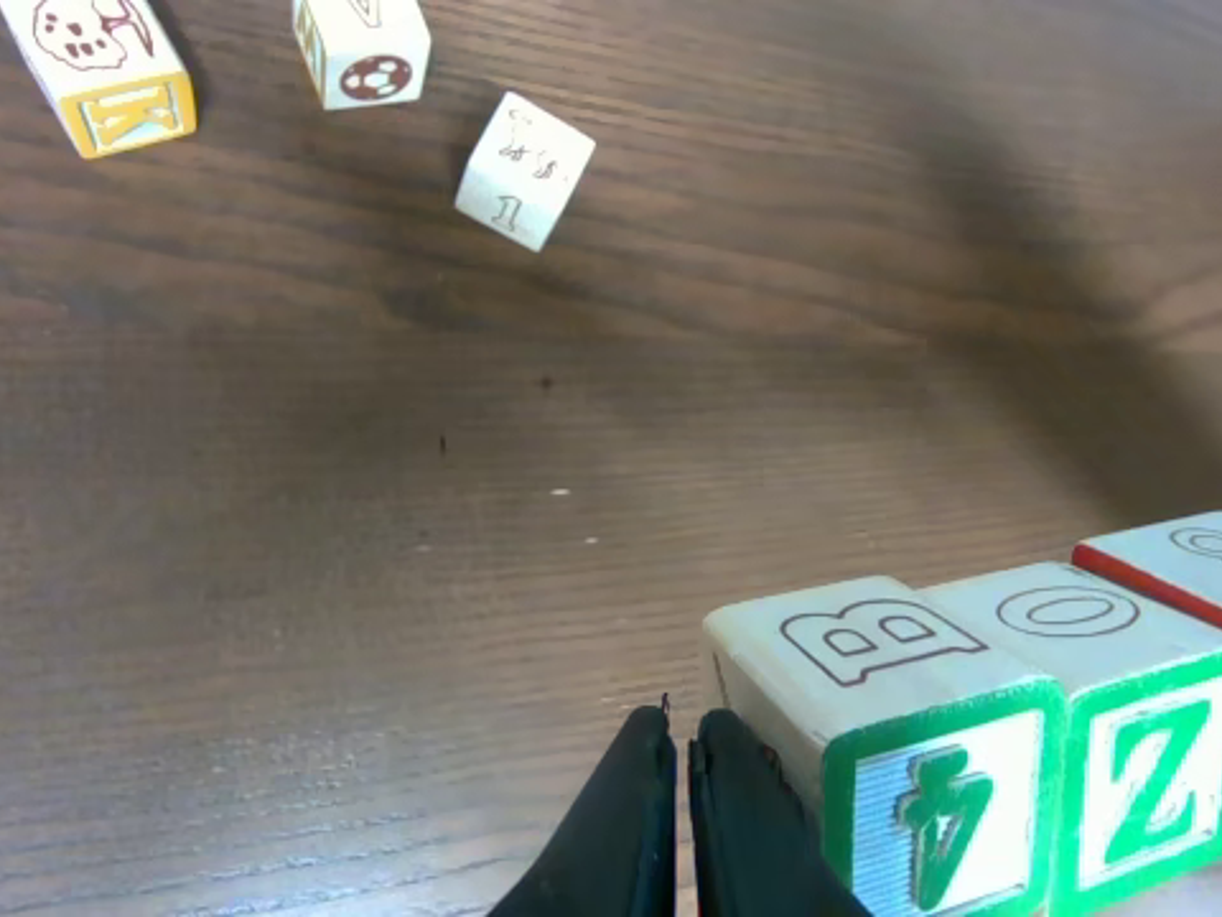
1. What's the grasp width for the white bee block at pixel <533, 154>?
3.0cm
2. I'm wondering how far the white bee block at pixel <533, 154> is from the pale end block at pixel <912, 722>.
21.4cm
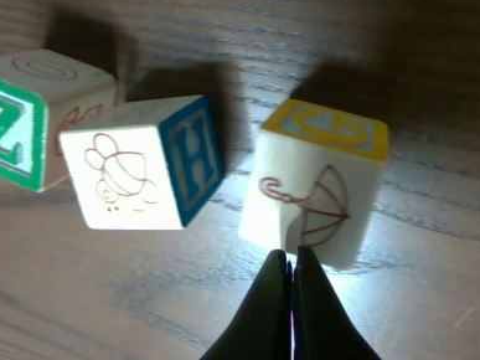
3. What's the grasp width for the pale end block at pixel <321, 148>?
2.8cm
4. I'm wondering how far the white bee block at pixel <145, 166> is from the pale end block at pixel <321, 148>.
4.5cm
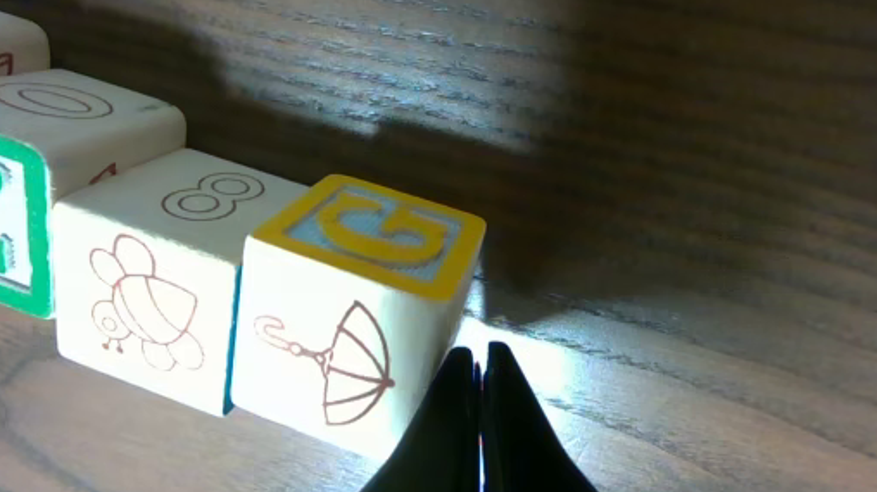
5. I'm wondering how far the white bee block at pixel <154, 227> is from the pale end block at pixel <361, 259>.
3.1cm
